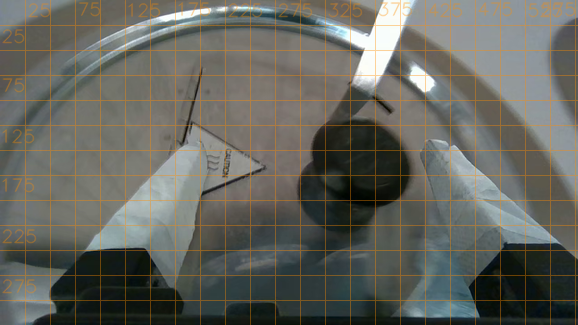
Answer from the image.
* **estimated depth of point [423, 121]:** 17.8 cm
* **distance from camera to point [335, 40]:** 19.2 cm
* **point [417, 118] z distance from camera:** 17.9 cm
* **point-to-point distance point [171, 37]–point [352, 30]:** 11.5 cm
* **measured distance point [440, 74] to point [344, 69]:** 6.7 cm
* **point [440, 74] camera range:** 19.5 cm
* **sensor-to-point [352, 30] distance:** 19.4 cm
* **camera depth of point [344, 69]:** 18.5 cm
